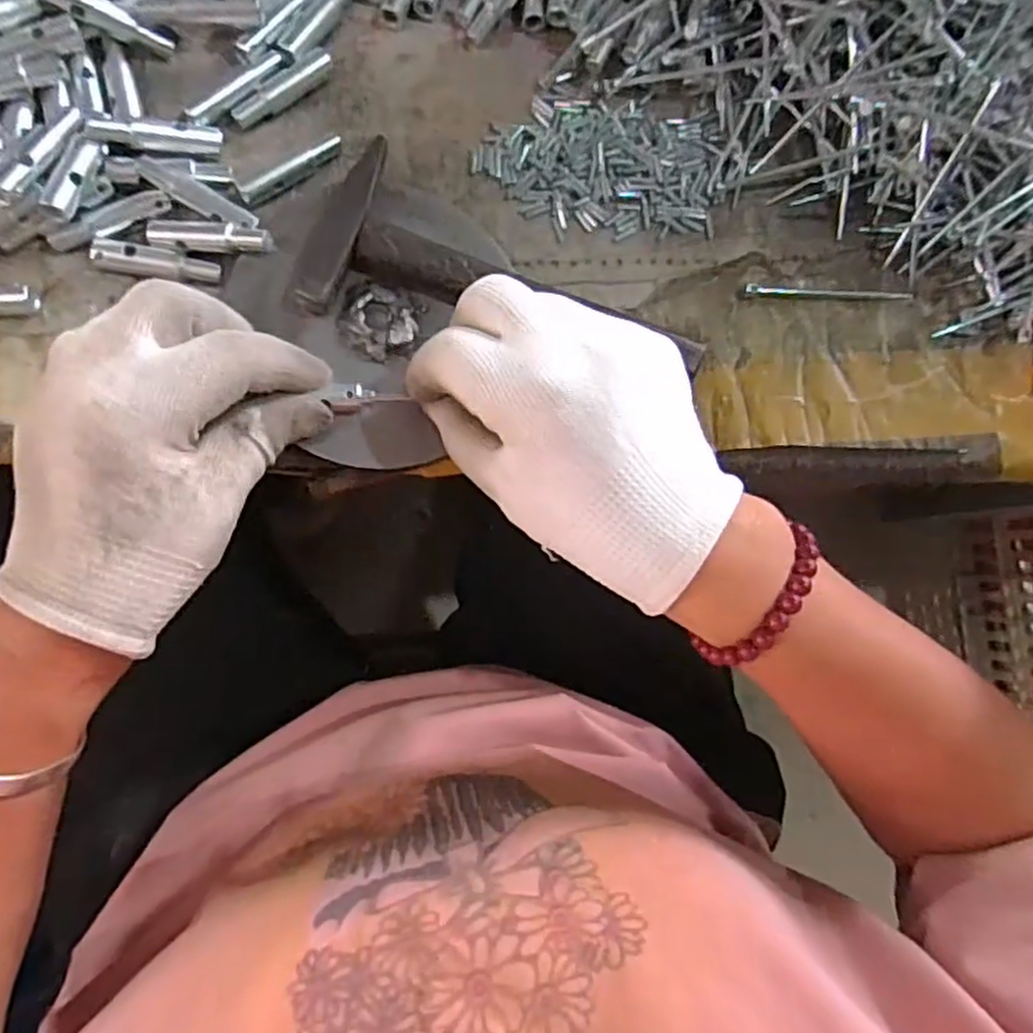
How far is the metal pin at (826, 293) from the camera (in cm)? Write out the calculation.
Endpoints: (740, 291), (912, 300)
Actual size ≈ 8.4 cm
Size in pixels = √((912 - 740)² + (300 - 291)²) = 172 px
Focal length ≈ 710 px
Distance from the camera = focal length × actual size / size in pixels = 710 × 8.4 / 172 = 34.7 cm
